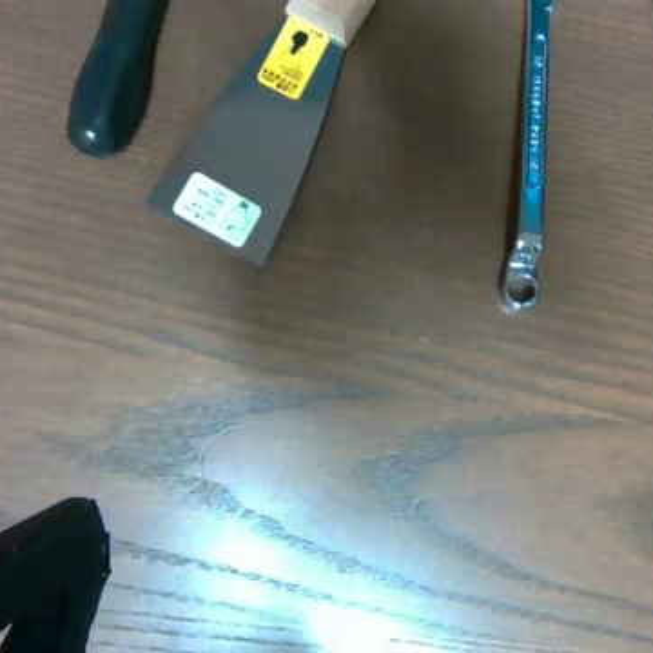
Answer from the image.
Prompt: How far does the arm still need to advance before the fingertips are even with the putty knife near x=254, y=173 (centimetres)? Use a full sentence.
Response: Moving straight along its axis, the tool tip reaches the level of the putty knife near x=254, y=173 after 16.2 centimetres.

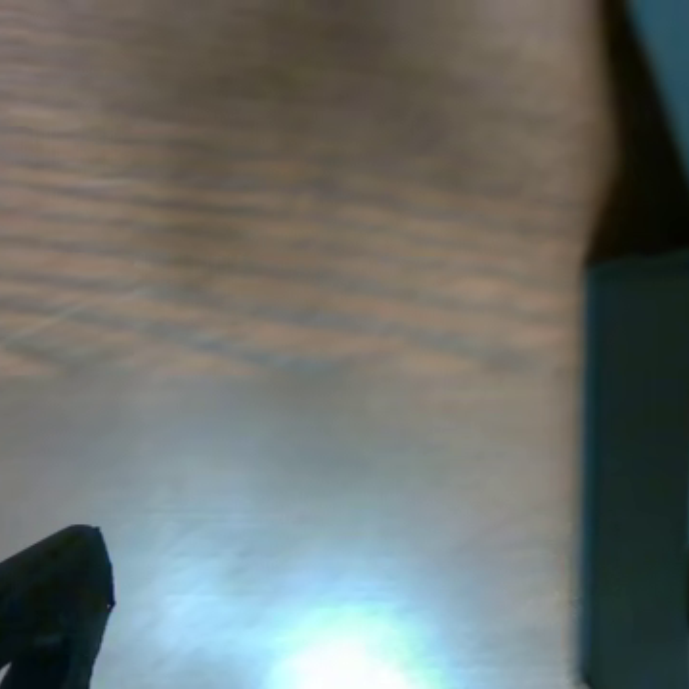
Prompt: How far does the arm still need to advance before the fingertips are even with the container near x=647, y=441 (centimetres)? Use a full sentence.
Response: Moving straight along its axis, the tool tip reaches the level of the container near x=647, y=441 after 10.6 centimetres.

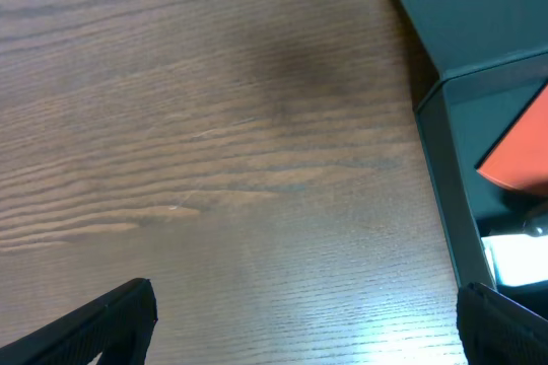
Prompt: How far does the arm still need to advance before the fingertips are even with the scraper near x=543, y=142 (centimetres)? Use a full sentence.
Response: Moving straight along its axis, the tool tip reaches the level of the scraper near x=543, y=142 after 17.1 centimetres.

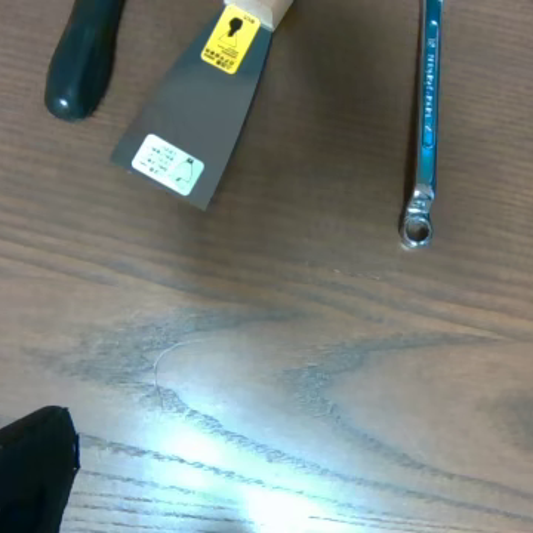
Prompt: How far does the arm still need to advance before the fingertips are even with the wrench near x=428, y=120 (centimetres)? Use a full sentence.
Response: Moving straight along its axis, the tool tip reaches the level of the wrench near x=428, y=120 after 17.3 centimetres.

